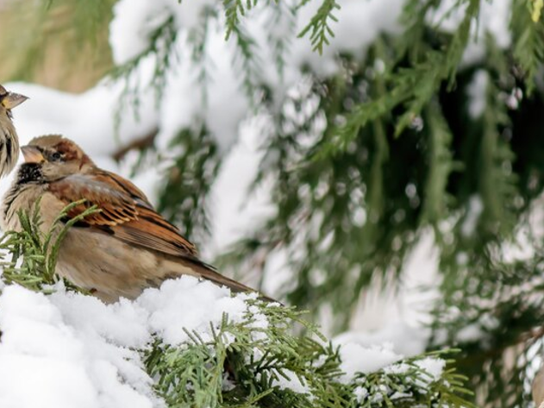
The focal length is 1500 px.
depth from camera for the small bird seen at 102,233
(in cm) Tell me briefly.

It's roughly 67.3 centimetres from the lens.

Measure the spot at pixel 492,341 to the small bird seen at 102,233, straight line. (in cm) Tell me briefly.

That's roughly 20.3 centimetres.

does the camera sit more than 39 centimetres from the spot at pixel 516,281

yes

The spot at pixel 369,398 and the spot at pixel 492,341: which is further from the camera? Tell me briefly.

I think the spot at pixel 492,341.

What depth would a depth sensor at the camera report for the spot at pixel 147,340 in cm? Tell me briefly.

50.7 centimetres, roughly.

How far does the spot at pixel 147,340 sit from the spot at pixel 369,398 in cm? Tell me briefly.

roughly 9.3 centimetres

